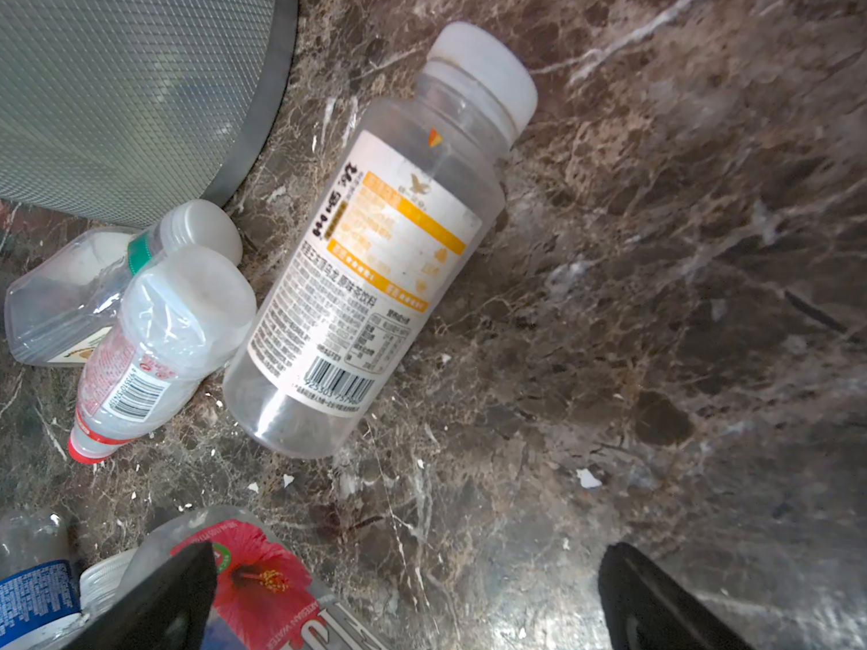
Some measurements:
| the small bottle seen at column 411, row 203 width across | 0.05 m |
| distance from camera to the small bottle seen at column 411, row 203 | 0.12 m |
